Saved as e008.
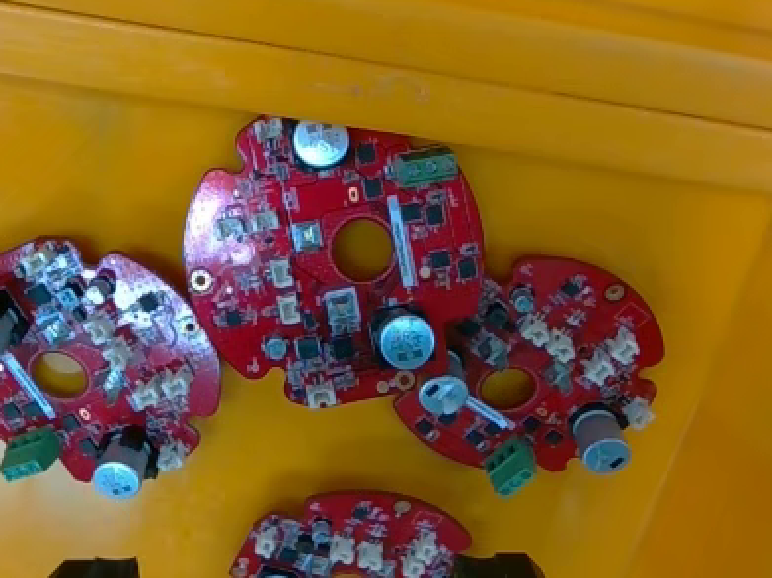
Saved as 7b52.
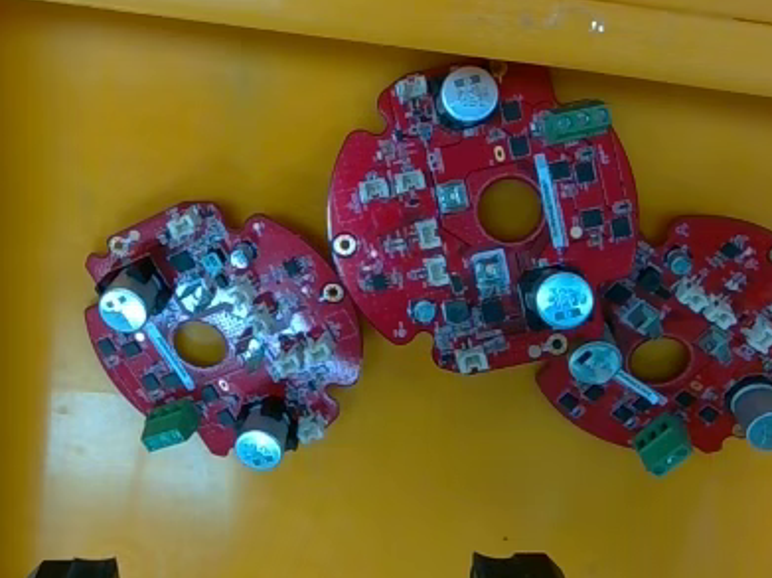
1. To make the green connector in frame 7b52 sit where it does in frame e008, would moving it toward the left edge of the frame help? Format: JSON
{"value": "yes"}
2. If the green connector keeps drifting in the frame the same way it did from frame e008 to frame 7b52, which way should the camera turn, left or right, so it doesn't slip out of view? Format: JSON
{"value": "right"}
